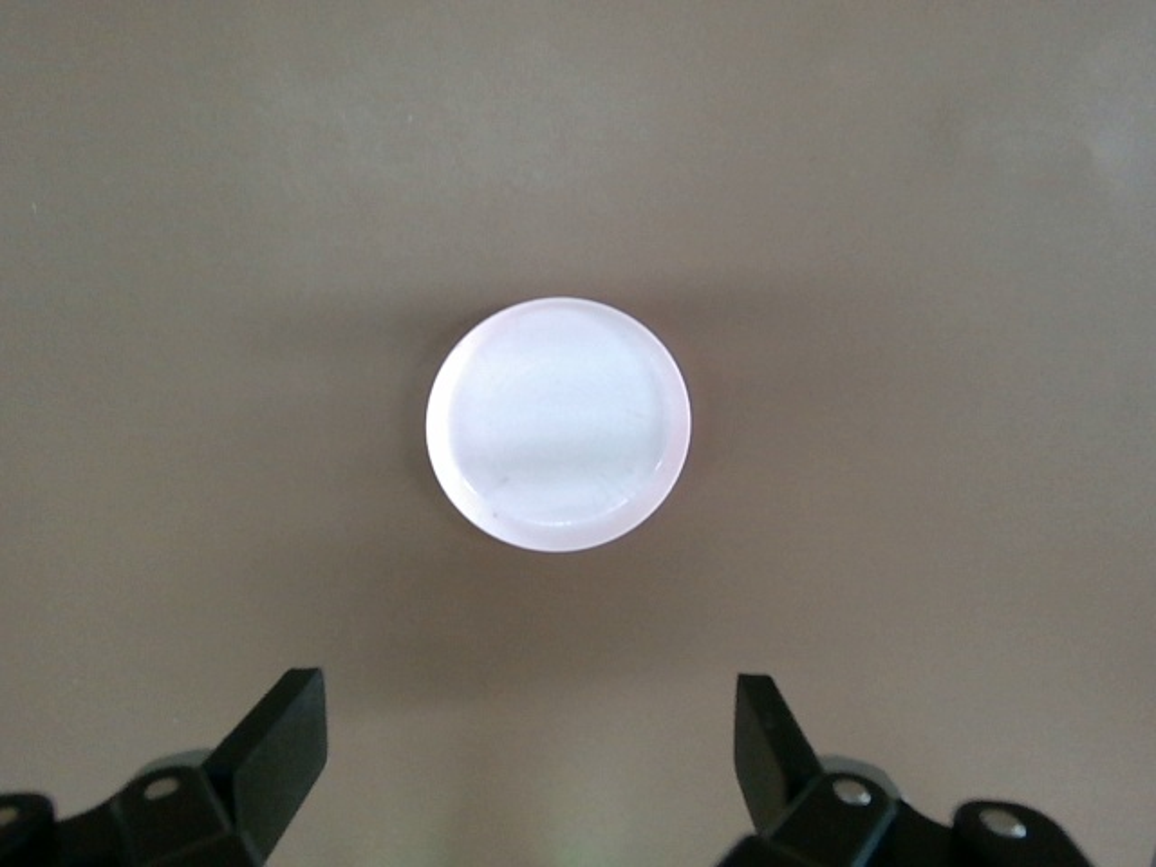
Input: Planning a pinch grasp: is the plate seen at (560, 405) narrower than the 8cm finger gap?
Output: no
